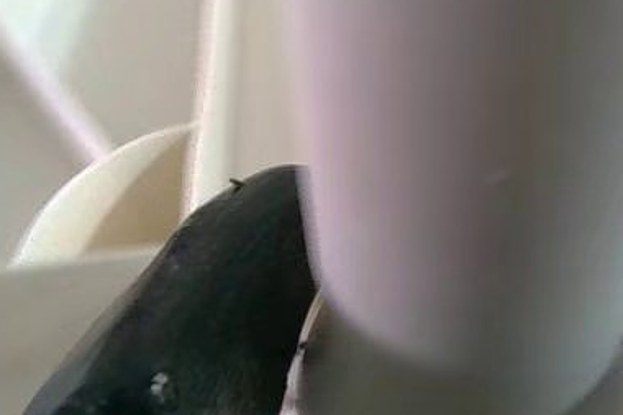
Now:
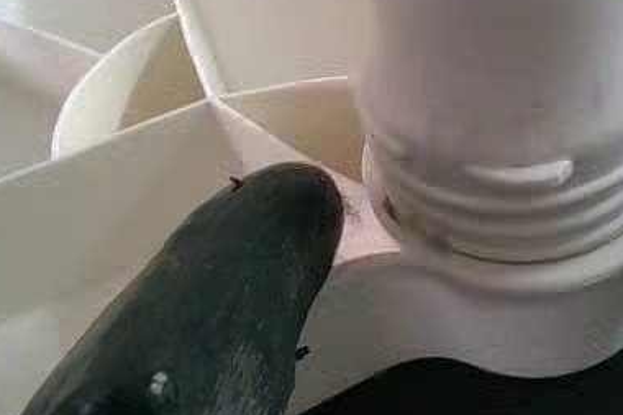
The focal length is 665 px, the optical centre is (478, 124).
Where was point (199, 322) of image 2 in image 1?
on the gripper
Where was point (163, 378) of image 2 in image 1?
on the gripper
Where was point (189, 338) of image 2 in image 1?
on the gripper
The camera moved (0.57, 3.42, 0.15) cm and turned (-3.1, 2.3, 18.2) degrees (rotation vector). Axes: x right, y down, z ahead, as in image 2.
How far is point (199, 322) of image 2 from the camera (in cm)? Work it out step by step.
Match in image 1: it moves with the camera, so can't triangulate
Depth by eye ≈ 6.2 cm
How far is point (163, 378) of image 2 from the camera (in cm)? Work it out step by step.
Match in image 1: it moves with the camera, so can't triangulate
Depth by eye ≈ 5.7 cm
